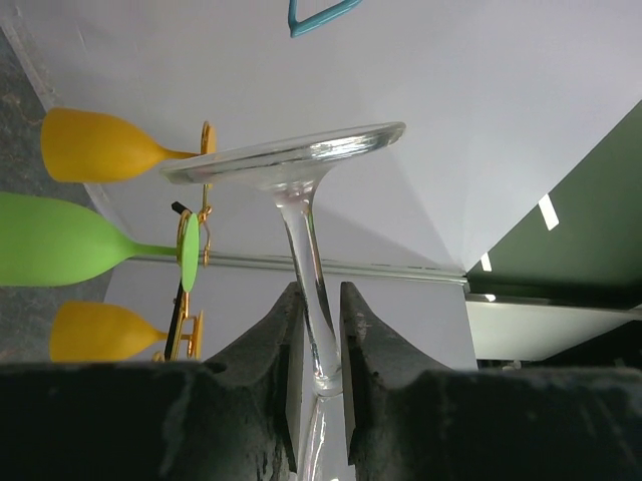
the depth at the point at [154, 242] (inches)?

38.9 in

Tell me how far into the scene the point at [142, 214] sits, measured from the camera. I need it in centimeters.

88.4 cm

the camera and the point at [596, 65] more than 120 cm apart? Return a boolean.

false

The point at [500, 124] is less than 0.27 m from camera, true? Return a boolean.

false

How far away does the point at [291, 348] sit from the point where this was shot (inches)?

3.4 in

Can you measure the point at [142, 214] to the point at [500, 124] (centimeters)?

75.7 cm

